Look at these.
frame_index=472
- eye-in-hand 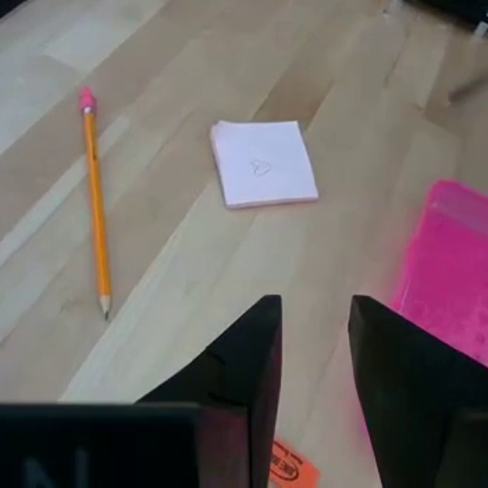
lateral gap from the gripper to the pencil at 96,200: Left by 0.139m.
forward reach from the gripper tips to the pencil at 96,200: 0.218m.
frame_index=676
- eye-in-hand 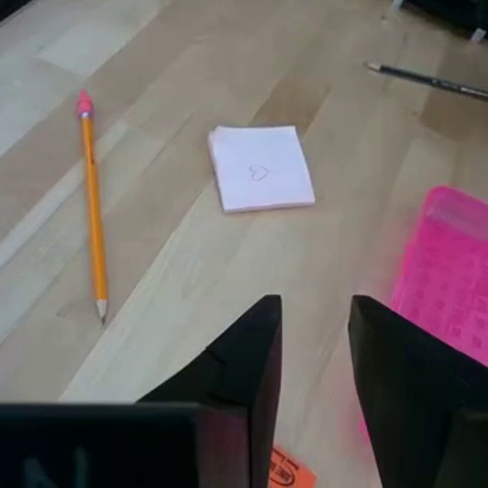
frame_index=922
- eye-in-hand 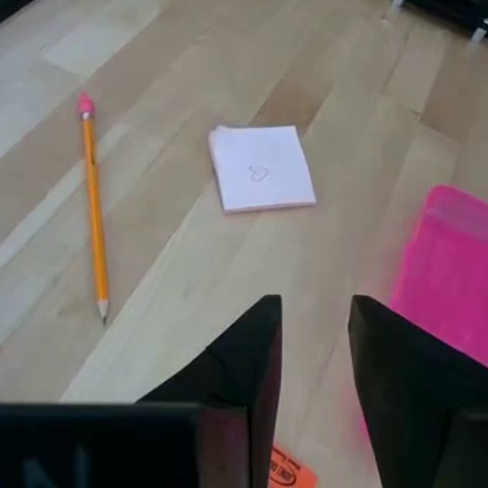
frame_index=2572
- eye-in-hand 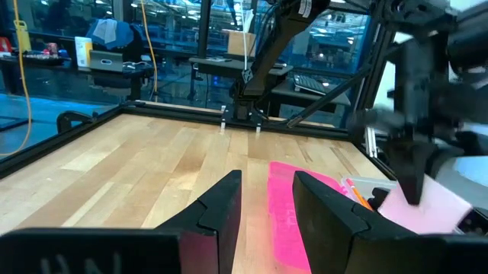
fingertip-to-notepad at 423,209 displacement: Right by 0.191m, down by 0.114m, forward by 0.138m.
